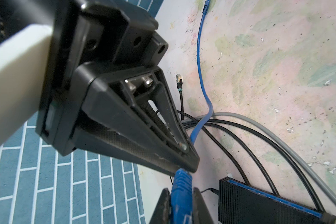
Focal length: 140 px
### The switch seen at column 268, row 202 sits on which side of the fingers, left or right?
Right.

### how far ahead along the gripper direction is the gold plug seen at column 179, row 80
321 mm.

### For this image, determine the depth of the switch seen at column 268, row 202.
197 mm.

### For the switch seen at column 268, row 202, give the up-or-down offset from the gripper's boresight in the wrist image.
104 mm down.

